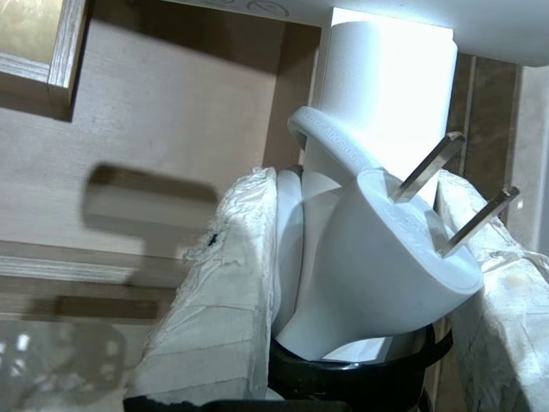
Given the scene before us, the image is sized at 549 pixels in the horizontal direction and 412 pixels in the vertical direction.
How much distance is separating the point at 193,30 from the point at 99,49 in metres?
0.114

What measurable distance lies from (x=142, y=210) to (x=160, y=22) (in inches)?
9.01

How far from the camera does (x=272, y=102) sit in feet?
2.031

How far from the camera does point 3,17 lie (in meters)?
0.508

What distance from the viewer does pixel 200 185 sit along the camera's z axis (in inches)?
23.06

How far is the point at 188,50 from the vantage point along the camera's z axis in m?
0.580

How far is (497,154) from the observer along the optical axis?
353mm

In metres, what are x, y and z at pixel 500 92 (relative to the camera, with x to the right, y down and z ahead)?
(0.185, -0.093, 0.356)

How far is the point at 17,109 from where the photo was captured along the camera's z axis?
0.506m

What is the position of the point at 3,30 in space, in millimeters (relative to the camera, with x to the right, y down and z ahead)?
(-285, -185, 507)

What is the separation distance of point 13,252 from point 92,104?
0.594 feet

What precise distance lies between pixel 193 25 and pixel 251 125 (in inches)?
5.62

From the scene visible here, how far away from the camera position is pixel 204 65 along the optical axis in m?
0.587

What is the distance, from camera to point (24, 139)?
1.674ft

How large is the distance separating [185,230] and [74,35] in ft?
0.796

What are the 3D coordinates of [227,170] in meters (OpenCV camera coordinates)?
(-0.060, -0.046, 0.597)

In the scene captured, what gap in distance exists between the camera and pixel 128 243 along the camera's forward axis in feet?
1.813

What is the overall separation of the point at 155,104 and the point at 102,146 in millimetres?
79
